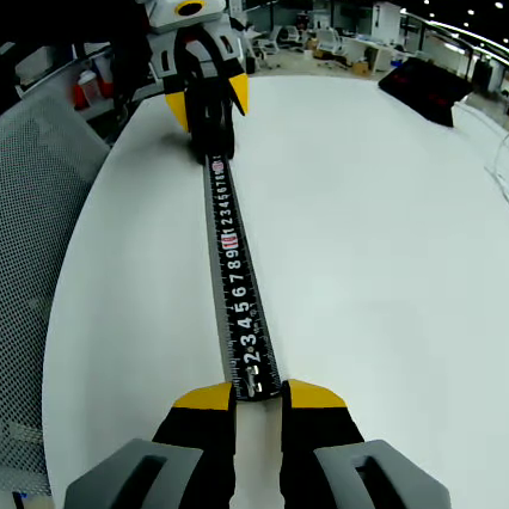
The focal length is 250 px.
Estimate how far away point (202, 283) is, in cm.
16.5
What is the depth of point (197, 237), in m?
0.191
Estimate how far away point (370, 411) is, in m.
0.112
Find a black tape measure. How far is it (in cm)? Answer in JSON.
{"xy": [255, 378], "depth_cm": 11.6}
